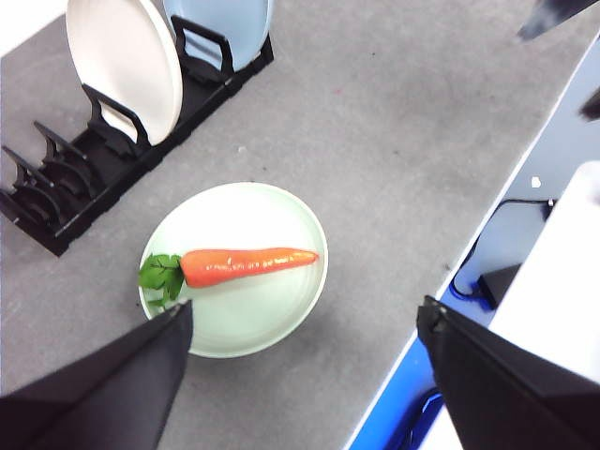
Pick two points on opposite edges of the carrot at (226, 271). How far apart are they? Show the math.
True span ≈ 17.8 cm
Edge pixels: (138, 282), (311, 262)
Span in the image = √((311 − 138)² + (282 − 262)²) = 174 px
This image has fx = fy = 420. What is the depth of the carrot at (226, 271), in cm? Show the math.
Depth = focal length × true span ÷ span in the image = 420 × 17.8 ÷ 174 = 43.0 cm
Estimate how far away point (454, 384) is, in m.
0.109
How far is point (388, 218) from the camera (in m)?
0.483
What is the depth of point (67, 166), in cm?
52.4
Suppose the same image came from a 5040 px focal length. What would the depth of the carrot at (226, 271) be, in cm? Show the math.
Depth = focal length × true span ÷ span in the image = 5040 × 17.8 ÷ 174 = 515.6 cm
